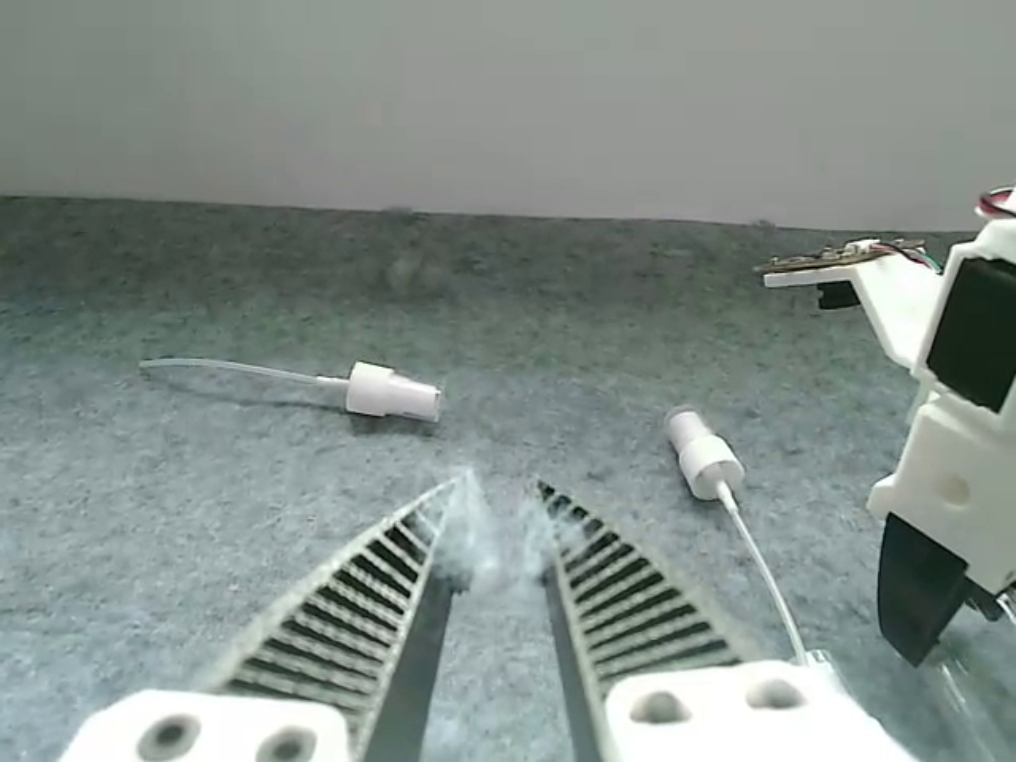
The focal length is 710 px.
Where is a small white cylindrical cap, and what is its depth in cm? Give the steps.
Location: (378, 392)
Endpoints: (349, 385), (438, 401)
Size in pixels = √((438 − 349)² + (401 − 385)²) = 90 px
Physical size ≈ 4.0 cm
Distance from the camera = focal length × physical size / size in pixels = 710 × 4.0 / 90 = 31.6 cm
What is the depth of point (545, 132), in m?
0.449
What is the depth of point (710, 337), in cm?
39.4
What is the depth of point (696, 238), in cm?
47.2
